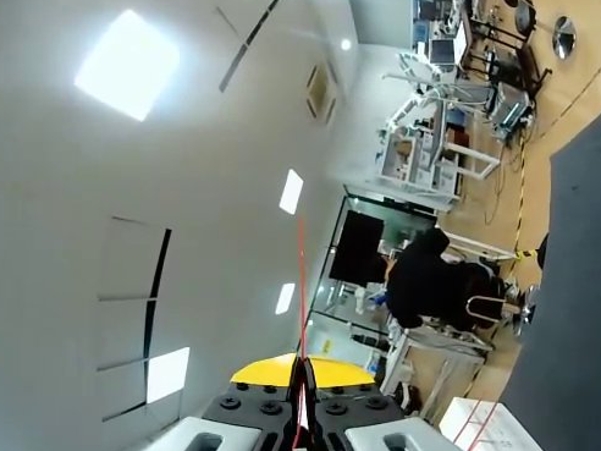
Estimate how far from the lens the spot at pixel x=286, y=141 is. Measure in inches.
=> The spot at pixel x=286, y=141 sits about 131.2 in away.
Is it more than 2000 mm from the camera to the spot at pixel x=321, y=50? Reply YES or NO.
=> YES
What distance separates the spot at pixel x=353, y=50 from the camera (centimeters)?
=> Roughly 462.4 cm.
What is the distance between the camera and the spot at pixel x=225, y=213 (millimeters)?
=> The depth is 2575 mm.
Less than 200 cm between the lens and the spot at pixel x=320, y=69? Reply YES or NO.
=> NO
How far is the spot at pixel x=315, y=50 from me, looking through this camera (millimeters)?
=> I'd say 3266 mm.
